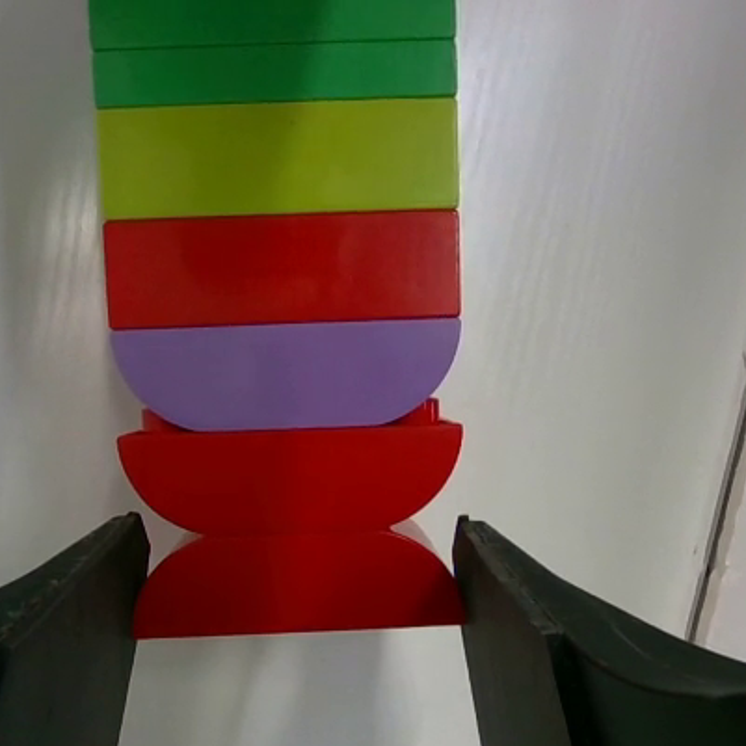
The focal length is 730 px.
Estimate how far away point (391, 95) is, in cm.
12.5
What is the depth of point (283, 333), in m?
0.129
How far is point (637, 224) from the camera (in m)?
0.212
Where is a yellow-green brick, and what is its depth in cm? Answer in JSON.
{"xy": [374, 153], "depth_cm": 12.6}
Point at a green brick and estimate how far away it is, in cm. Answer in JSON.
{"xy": [395, 69], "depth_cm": 12.4}
